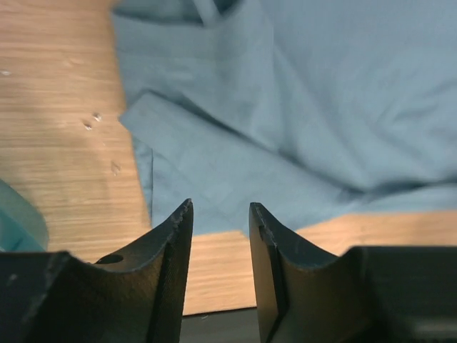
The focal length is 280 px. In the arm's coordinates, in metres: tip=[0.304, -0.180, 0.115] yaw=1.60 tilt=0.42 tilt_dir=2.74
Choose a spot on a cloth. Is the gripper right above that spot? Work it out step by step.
Cloth: at (308, 108)
Going straight down, the gripper lands at: (202, 140)
Offset right in the image ~ 0.092 m
Offset up in the image ~ 0.021 m
Image right, in the arm's axes = (cos(yaw), sin(yaw)) = (cos(1.60), sin(1.60)) = (-0.029, 1.000)
Image up, in the arm's axes = (-sin(yaw), cos(yaw)) = (-1.000, -0.029)
Move = offset right * image right + offset up * image up = 0.092 * (-0.029, 1.000) + 0.021 * (-1.000, -0.029) = (-0.024, 0.091) m
New position = tip + move = (0.304, -0.180) + (-0.024, 0.091) = (0.280, -0.089) m
Distance to move = sqrt((-0.024)**2 + 0.091**2) = 0.094 m
Lined up (within 0.02 m)? 0.094 >= 0.02, so no
